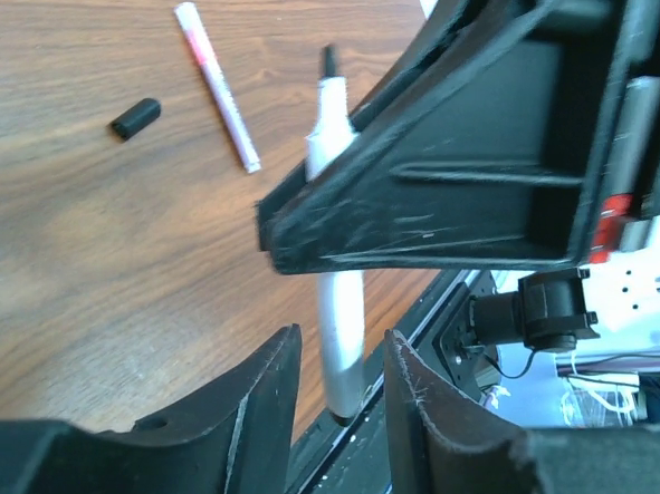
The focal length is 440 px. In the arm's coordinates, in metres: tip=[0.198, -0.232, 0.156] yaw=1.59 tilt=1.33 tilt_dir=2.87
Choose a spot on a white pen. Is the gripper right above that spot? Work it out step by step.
White pen: at (187, 15)
Going straight down, the gripper lands at: (144, 368)
Gap right in the image ≈ -0.021 m (measured parallel to the ground, though from here the point appears right of the landing spot)
Gap up in the image ≈ 0.234 m
Image right, in the arm's axes = (cos(yaw), sin(yaw)) = (cos(1.59), sin(1.59)) = (-0.019, 1.000)
Image up, in the arm's axes = (-sin(yaw), cos(yaw)) = (-1.000, -0.019)
Move = gap right × image right + gap up × image up = -0.021 × (-0.019, 1.000) + 0.234 × (-1.000, -0.019) = (-0.234, -0.025) m
New position = tip + move = (0.198, -0.232) + (-0.234, -0.025) = (-0.036, -0.257) m
Distance to move = √((-0.234)² + (-0.025)²) = 0.235 m
Lined up (within 0.02 m)? 0.235 ≥ 0.02, so no
